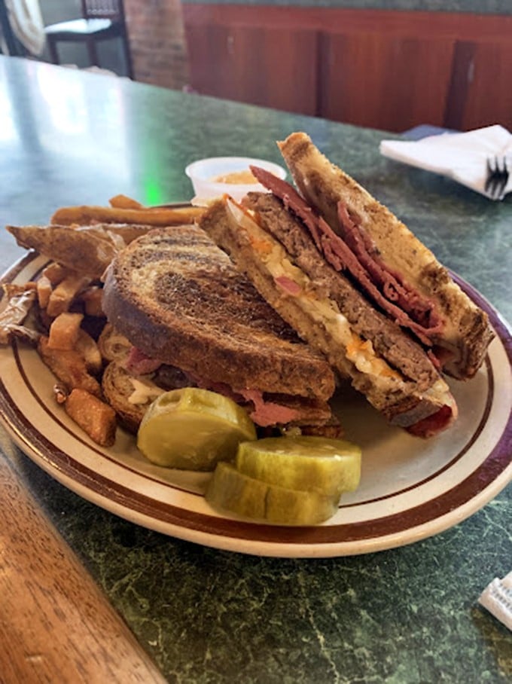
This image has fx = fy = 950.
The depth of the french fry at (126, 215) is 0.497 m.
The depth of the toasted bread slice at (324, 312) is 0.409 m.
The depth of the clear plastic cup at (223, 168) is 0.644 m.
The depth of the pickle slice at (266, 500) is 0.335 m.
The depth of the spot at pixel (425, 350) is 0.414 m.
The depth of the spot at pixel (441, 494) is 0.350 m.
